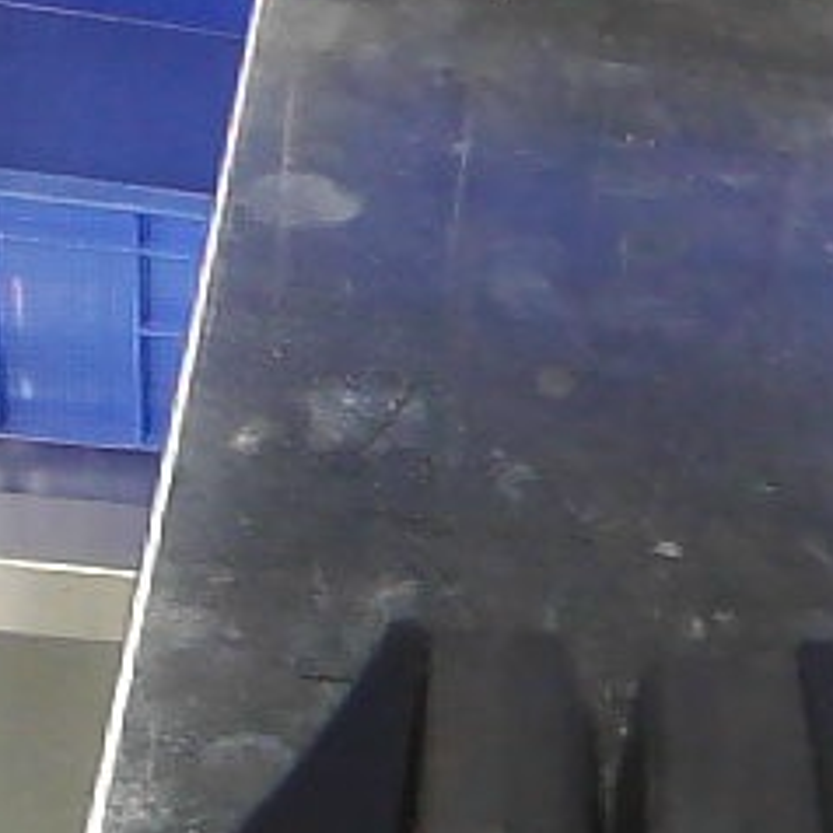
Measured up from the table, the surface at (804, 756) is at 0.177 metres.
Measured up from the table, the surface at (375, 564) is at 0.000 metres.
